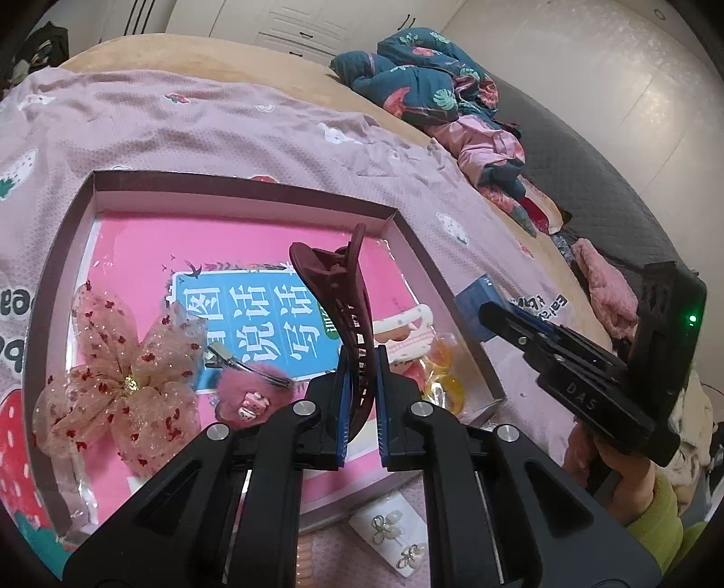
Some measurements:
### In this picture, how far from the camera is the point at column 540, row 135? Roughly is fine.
Around 1261 mm.

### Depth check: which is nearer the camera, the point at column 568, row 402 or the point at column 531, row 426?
The point at column 568, row 402, I think.

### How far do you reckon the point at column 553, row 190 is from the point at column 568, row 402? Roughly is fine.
My estimate is 1629 mm.

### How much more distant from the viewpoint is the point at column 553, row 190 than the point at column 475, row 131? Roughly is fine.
By about 393 mm.

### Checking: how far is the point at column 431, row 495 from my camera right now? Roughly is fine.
48 mm or so.

